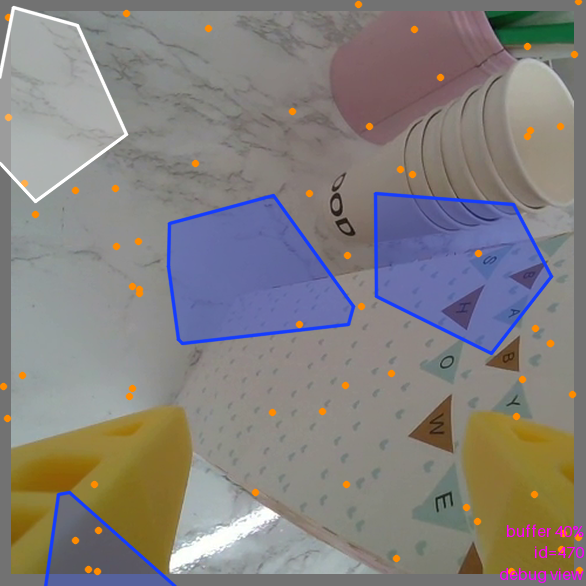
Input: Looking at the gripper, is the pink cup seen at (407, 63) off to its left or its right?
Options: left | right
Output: right
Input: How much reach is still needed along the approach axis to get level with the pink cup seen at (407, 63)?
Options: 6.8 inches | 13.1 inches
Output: 13.1 inches
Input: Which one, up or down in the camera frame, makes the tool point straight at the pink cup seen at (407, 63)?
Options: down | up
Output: up
